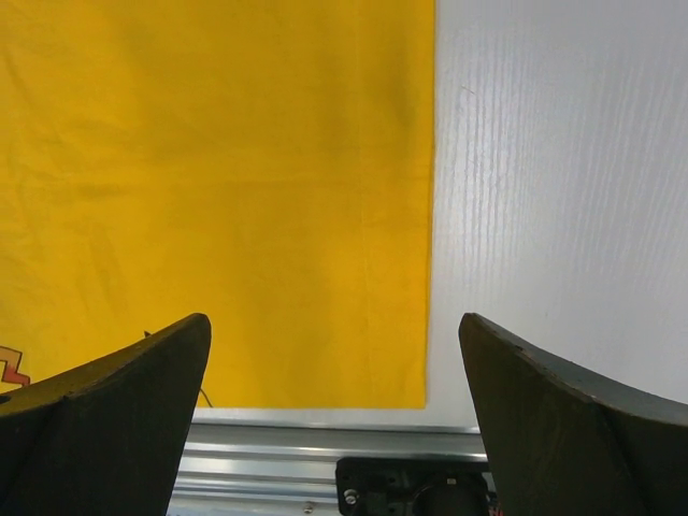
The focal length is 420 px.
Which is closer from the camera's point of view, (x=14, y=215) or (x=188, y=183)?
(x=188, y=183)

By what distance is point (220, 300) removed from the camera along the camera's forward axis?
12.24 inches

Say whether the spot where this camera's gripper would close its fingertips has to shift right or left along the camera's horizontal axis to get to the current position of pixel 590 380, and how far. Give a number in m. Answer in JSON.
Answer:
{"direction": "right", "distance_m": 0.056}

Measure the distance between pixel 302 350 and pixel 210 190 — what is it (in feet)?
0.45

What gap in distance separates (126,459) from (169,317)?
0.809 ft

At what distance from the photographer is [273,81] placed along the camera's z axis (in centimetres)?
24.1

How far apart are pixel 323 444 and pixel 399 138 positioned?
26.9cm

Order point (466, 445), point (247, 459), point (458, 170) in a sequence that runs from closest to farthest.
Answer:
point (458, 170), point (466, 445), point (247, 459)

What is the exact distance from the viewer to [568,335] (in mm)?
300

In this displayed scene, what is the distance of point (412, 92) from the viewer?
0.780ft

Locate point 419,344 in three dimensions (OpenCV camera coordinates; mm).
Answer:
(56, 61, 311)

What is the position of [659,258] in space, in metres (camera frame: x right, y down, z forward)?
(0.203, -0.002, 0.268)

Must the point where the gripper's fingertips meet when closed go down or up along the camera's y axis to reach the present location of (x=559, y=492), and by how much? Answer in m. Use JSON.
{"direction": "down", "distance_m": 0.026}

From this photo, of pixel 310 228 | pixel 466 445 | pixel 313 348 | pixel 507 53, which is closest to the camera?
pixel 507 53

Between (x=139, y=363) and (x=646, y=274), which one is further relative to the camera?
(x=646, y=274)

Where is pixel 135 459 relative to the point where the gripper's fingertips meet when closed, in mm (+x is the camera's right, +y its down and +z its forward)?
(-44, 25, -54)

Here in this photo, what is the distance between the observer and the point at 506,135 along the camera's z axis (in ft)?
0.80

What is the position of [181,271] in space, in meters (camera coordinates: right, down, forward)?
(-0.117, 0.007, 0.302)

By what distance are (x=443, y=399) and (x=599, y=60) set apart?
0.825 feet

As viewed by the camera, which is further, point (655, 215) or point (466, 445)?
point (466, 445)

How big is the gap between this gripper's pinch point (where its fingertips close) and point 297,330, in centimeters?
17.3

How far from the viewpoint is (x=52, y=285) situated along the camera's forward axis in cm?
31.8

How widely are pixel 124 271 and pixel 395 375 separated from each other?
21.7 cm

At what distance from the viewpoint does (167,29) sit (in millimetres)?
235

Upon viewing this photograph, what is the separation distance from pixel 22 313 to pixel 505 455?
0.37 meters

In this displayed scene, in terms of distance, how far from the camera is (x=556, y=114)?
0.778ft

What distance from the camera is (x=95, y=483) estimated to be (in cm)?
8.0
